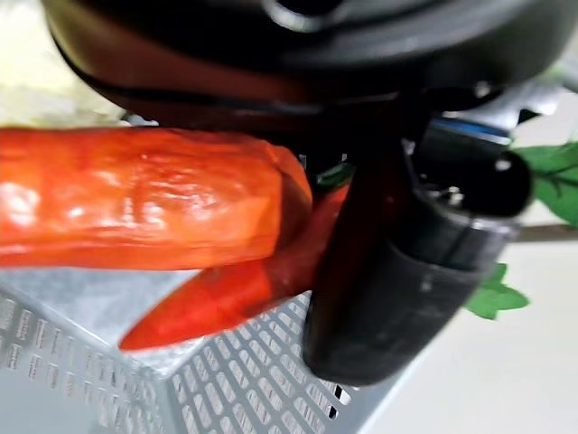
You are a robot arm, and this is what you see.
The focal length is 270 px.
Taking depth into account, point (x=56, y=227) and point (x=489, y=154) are 9.9 cm apart.
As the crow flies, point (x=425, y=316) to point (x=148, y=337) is 10.8 cm.
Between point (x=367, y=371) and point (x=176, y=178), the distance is 7.5 cm.
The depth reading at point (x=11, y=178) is 6.6 cm.
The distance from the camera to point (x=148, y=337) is 11.3 cm.
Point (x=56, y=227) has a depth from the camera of 6.7 cm.
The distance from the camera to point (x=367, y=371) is 8.3 cm.
